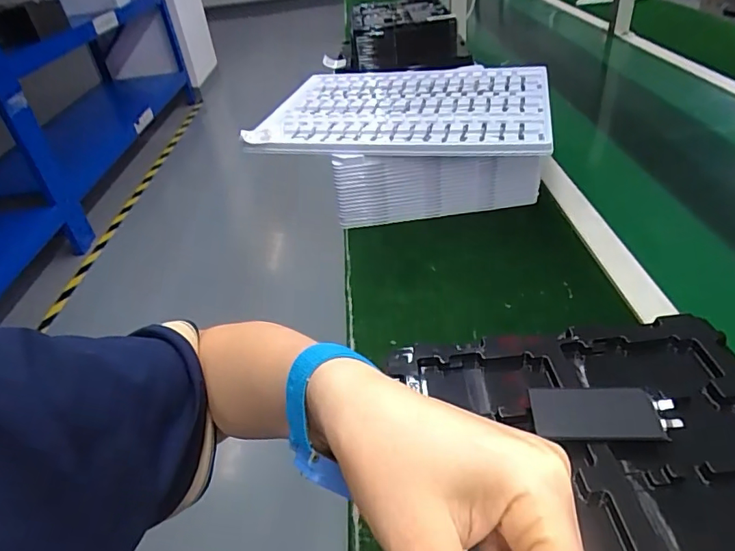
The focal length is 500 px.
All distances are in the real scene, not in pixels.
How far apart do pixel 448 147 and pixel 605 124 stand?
0.832m

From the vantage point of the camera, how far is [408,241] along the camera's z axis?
666 mm

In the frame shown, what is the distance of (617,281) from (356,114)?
1.383 ft

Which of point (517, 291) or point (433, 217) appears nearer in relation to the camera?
point (517, 291)

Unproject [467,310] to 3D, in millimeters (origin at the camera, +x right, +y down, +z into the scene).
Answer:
(113, 40, 561)

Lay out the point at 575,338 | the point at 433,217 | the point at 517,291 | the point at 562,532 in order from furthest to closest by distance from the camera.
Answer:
the point at 433,217
the point at 517,291
the point at 575,338
the point at 562,532

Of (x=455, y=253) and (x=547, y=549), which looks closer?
(x=547, y=549)

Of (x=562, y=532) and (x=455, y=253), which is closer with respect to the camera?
(x=562, y=532)

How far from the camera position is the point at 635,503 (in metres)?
0.326

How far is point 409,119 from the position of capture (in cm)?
69.7

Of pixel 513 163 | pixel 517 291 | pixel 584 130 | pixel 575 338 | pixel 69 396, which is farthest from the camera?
pixel 584 130

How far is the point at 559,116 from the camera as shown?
110.4 centimetres

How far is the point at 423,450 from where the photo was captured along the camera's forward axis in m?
0.169

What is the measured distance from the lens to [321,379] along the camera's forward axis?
8.35 inches

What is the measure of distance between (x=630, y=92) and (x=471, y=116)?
0.671 meters

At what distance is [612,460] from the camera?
13.32 inches

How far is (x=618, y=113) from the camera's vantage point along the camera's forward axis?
118.1cm

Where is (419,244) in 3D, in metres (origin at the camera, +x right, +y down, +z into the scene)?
(0.068, -0.041, 0.654)

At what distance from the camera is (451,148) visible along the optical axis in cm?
60.7

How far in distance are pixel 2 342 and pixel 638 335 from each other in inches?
17.29

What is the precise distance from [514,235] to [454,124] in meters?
0.171

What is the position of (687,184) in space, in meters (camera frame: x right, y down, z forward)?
(0.579, -0.164, 0.901)

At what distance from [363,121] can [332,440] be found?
0.591 meters
